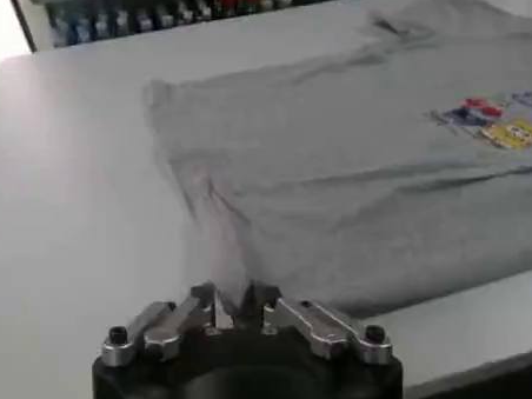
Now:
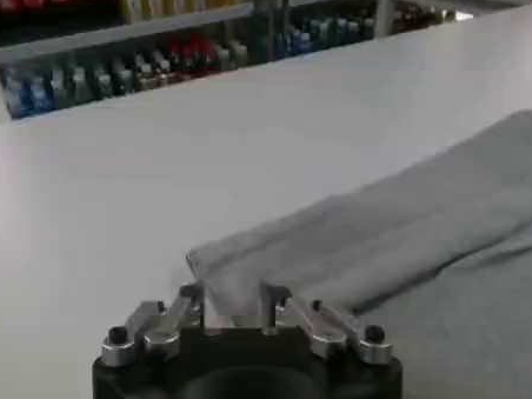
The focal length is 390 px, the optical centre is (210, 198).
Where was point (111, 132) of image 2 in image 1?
[133, 64]
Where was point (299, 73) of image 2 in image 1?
[322, 19]
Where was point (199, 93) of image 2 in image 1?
[221, 34]
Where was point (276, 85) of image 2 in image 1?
[295, 29]
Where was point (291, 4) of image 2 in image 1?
out of view
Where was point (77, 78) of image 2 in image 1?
[120, 21]
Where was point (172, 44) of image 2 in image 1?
out of view
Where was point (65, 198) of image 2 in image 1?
[85, 116]
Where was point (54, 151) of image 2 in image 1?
[82, 78]
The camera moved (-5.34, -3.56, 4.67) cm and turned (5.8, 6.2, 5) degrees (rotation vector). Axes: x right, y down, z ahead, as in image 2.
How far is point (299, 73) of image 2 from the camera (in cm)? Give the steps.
In image 1: (322, 19)
Lens distortion: small
With the camera's turn undone = (322, 19) rotated by (-5.8, -6.2, -5) degrees = (261, 62)
Disparity in x = 261 - 299 = -38 px
Pixels from centre = 261 - 210 = 51 px
Depth = (focal length * move right - pixels from centre * move ahead) / disparity = (390 * (-5.34) - 51 * 4.67) / (-38) = (-2082.6 - 238.17) / (-38) = -2320.77 / (-38) = 61.1 cm
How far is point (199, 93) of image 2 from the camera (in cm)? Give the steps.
In image 1: (221, 34)
Lens distortion: small
With the camera's turn undone = (221, 34) rotated by (-5.8, -6.2, -5) degrees = (167, 80)
Disparity in x = 167 - 199 = -32 px
Pixels from centre = 167 - 210 = -43 px
Depth = (focal length * move right - pixels from centre * move ahead) / disparity = (390 * (-5.34) - (-43) * 4.67) / (-32) = (-2082.6 - (-200.81)) / (-32) = -1881.79 / (-32) = 58.8 cm
